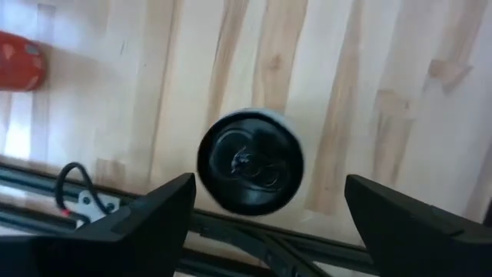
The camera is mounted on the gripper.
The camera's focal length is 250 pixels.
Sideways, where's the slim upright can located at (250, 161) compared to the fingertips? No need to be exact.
left: 1 cm

